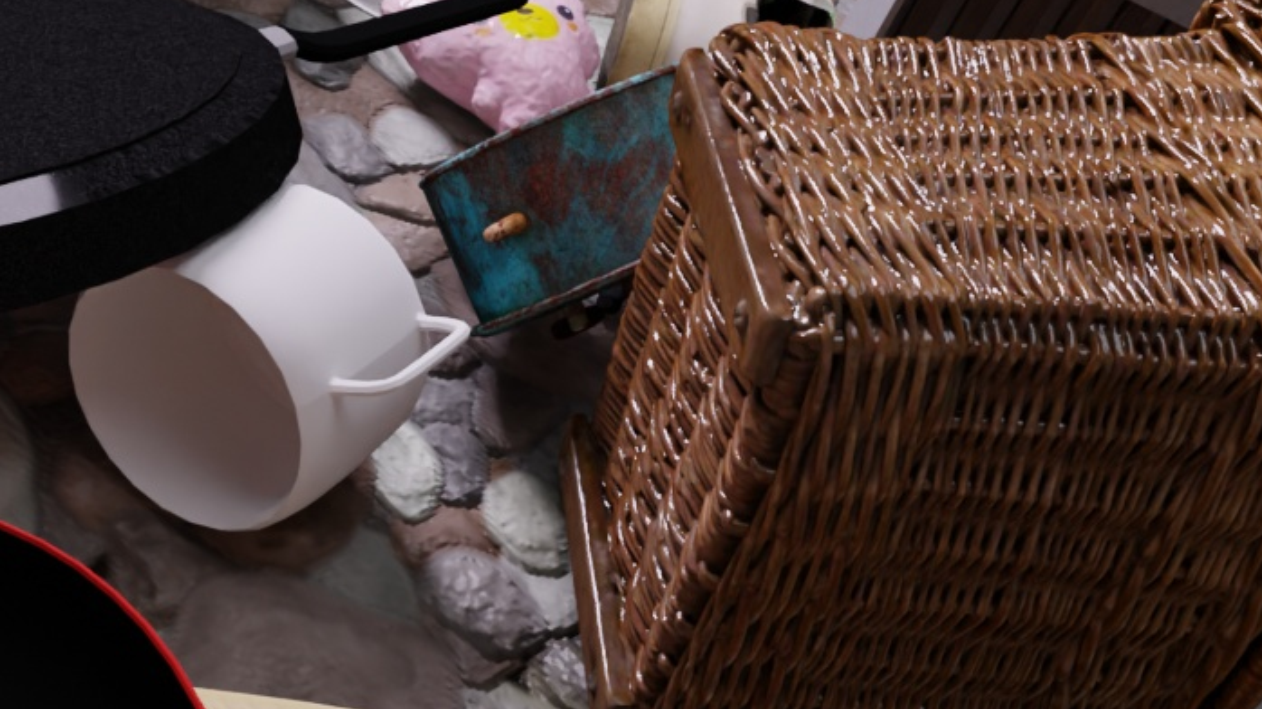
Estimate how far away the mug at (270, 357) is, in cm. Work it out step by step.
Opposite edges: (118, 471), (378, 230)
Actual size ≈ 10.7 cm
Size in pixels = √((378 − 118)² + (471 − 230)²) = 355 px
Focal length ≈ 1660 px
Depth = focal length × actual size ÷ size in pixels = 1660 × 10.7 ÷ 355 = 50.0 cm
